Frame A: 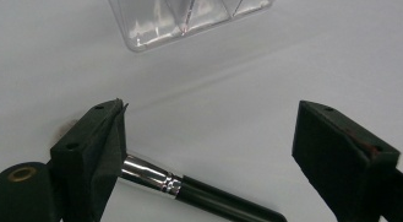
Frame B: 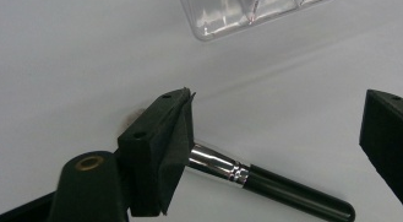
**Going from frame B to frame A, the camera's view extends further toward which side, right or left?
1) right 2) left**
1

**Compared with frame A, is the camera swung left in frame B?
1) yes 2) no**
1

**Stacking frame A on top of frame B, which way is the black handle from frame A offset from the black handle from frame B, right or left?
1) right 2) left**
2

